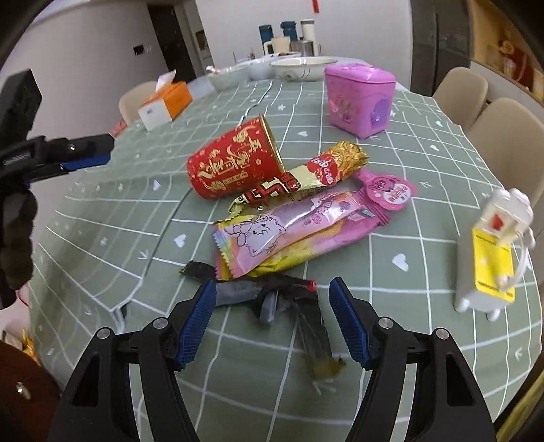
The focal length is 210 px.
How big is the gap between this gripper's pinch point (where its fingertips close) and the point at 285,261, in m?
0.018

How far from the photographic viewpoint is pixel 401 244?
0.493 ft

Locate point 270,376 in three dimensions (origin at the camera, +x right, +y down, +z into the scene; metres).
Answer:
(-0.002, 0.096, 0.112)

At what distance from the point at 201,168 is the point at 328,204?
11.5 cm

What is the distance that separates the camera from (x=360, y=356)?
6.4 centimetres

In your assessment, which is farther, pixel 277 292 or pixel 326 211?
pixel 326 211

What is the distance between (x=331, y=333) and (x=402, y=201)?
12.0 cm

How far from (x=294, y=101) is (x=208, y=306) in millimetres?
394

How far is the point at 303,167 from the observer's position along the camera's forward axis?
157 millimetres

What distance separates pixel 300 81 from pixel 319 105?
159mm

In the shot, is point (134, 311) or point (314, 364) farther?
point (134, 311)

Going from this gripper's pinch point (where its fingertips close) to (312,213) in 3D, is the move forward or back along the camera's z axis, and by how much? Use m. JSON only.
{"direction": "forward", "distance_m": 0.023}

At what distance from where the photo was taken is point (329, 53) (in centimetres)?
128.0

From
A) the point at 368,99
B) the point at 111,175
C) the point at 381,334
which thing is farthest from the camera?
the point at 111,175

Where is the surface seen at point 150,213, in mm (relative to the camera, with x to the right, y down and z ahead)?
(-151, -19, 227)

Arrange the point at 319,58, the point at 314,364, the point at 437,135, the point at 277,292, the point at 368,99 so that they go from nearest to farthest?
1. the point at 314,364
2. the point at 277,292
3. the point at 368,99
4. the point at 437,135
5. the point at 319,58

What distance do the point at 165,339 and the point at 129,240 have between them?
0.629 ft

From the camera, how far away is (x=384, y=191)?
0.164 m

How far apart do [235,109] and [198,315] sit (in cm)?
40.3

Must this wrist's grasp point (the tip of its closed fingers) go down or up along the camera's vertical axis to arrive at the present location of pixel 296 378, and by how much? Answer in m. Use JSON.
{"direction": "down", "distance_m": 0.059}

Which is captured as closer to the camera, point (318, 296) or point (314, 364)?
point (314, 364)

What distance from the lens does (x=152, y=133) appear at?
412mm

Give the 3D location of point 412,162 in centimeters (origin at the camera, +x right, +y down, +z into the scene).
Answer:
(17.1, -8.2, 20.7)

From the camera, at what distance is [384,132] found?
0.252 meters

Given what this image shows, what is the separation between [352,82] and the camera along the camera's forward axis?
18.8 cm

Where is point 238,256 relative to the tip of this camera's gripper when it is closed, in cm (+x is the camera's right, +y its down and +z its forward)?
(-2.4, -1.8, 0.8)

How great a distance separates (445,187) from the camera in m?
0.175
